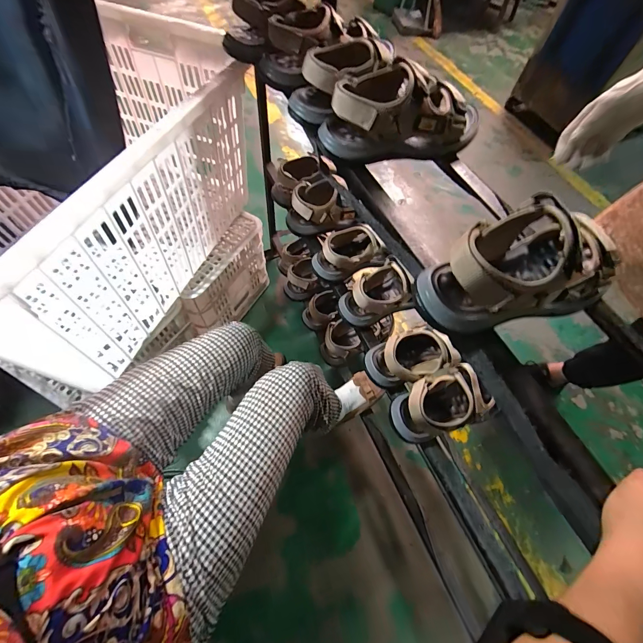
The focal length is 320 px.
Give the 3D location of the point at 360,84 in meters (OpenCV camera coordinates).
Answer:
(0.058, -0.354, 0.480)

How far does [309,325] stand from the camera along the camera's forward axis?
1.018 m

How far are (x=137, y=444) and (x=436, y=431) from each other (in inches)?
18.61

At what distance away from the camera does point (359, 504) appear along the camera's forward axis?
84.9 centimetres

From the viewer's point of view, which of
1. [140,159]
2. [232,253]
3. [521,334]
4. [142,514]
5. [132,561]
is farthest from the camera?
[521,334]

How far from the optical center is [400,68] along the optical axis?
468 mm

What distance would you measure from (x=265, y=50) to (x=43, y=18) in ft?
1.087

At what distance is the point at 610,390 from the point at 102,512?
1.438m

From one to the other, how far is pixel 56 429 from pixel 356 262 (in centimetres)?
57.1

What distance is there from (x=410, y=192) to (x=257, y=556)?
1.492 m

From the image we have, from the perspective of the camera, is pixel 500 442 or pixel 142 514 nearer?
pixel 142 514

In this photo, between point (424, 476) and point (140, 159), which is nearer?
point (140, 159)

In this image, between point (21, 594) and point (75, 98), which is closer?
point (21, 594)

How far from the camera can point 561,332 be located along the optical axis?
1.212 meters

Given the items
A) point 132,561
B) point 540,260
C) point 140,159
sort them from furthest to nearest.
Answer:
point 140,159
point 540,260
point 132,561

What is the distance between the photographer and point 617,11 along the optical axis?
4.539 ft

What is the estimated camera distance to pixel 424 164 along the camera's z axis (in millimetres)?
1518

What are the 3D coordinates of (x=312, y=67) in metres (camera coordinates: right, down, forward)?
(-0.013, -0.373, 0.471)

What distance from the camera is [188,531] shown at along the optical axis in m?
0.373

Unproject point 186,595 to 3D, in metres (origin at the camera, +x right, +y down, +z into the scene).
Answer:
(-0.145, 0.294, 0.345)

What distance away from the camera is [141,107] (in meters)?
0.892

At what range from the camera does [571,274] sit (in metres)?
0.329

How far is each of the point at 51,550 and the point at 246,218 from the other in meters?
0.878
